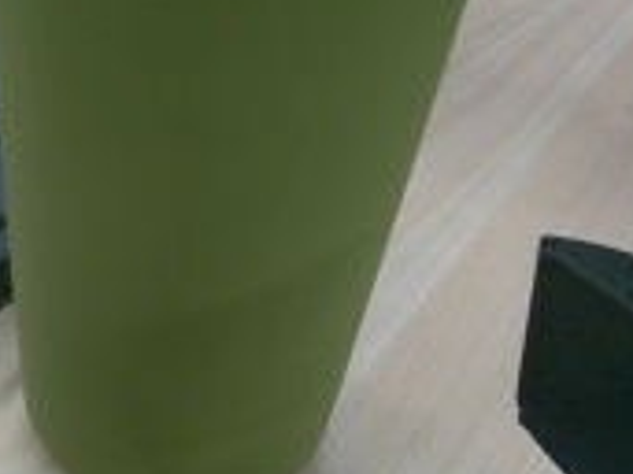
nearer to lens (pixel x=483, y=442 / the green bottle at x=231, y=131) - The green bottle at x=231, y=131
closest between pixel x=220, y=164 and pixel x=605, y=49 - Pixel x=220, y=164
pixel x=157, y=94 or pixel x=223, y=420 in front - Pixel x=157, y=94
est. distance pixel x=483, y=442 to the green bottle at x=231, y=131 - 125 millimetres
pixel x=320, y=16 depth from viewpoint - 102 millimetres
camera-to-pixel x=105, y=379 distance - 141 millimetres
pixel x=220, y=164 distance from pixel x=157, y=94 - 14 millimetres
